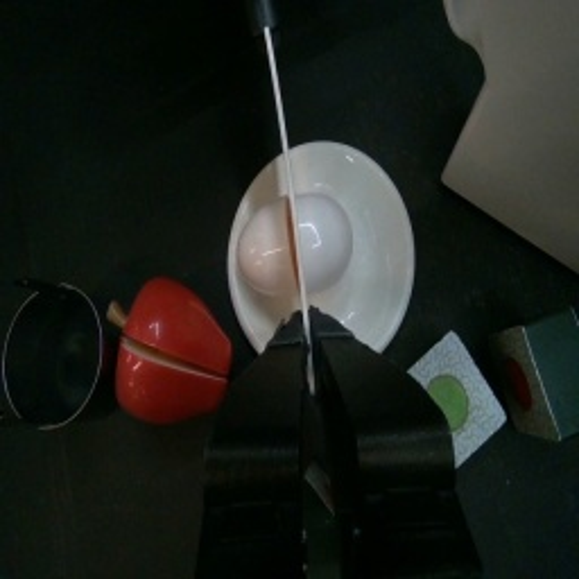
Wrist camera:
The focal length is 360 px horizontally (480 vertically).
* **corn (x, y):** Not in frame
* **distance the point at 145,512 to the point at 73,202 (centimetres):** 16.4
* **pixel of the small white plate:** 383,261
